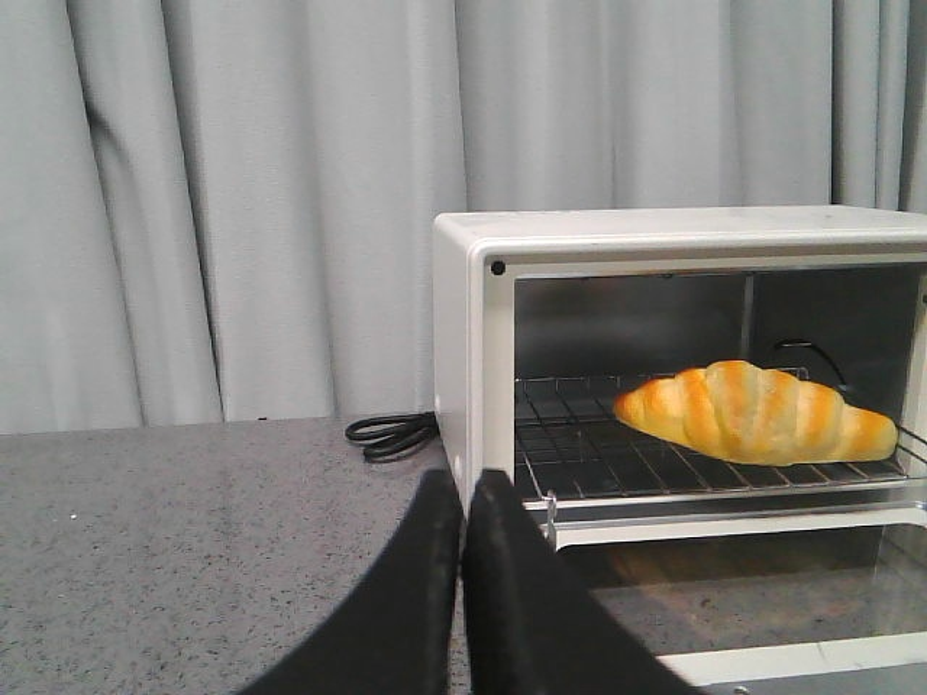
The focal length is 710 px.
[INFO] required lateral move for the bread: right
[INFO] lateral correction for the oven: right
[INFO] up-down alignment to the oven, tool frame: 23 centimetres down
